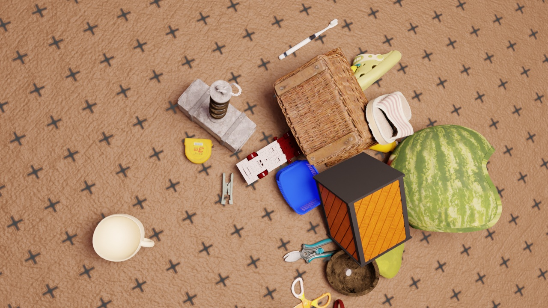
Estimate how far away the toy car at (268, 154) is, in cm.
93.3
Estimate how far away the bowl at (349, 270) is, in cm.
93.8
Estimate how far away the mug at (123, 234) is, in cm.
84.5
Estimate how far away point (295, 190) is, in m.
0.903
